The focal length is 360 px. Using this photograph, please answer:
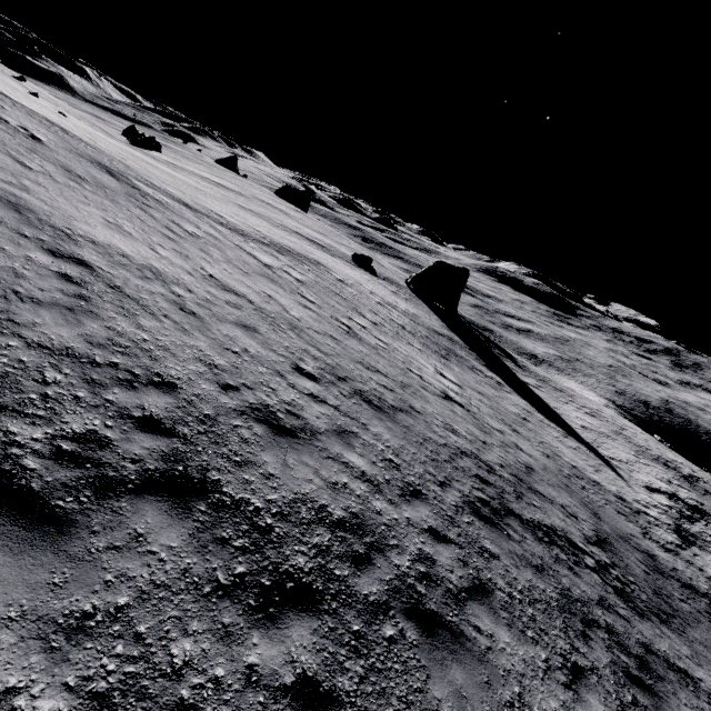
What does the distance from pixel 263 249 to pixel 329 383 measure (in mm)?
12609

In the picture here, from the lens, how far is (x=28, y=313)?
5977 mm

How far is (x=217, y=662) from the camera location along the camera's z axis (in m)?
3.75

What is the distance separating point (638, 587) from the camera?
11547mm

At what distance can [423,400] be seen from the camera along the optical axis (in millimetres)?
13750

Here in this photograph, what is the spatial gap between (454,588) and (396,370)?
908 centimetres

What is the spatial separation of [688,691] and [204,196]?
33974 millimetres

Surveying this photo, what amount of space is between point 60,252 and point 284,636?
28.8ft

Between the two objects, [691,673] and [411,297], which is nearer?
[691,673]

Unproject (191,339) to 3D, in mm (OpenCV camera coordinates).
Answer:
(-3727, -366, 8086)

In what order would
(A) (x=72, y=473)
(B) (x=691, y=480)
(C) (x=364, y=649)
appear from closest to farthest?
(A) (x=72, y=473) < (C) (x=364, y=649) < (B) (x=691, y=480)

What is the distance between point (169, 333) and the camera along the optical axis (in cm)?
778

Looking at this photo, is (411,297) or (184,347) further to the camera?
(411,297)

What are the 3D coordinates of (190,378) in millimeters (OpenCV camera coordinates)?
(-3252, 449, 7008)

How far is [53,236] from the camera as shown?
821 cm

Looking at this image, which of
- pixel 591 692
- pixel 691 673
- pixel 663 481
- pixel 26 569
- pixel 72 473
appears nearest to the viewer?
pixel 26 569

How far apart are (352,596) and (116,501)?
3.50 m

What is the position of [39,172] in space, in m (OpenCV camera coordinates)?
(-9.34, -5.40, 10.50)

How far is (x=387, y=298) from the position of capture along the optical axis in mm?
31719

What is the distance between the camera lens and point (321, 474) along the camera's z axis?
694 centimetres

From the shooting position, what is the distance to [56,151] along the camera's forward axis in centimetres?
1300

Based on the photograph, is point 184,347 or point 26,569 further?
point 184,347

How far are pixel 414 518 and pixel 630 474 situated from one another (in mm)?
25376
